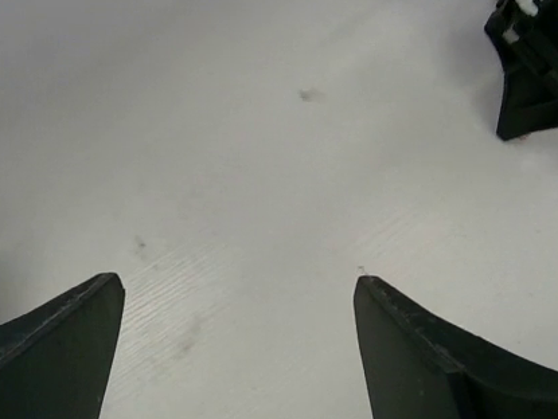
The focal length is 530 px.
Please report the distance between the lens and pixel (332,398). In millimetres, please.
392
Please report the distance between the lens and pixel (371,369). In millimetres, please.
130
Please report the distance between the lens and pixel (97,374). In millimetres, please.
125
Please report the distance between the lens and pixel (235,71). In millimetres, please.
463
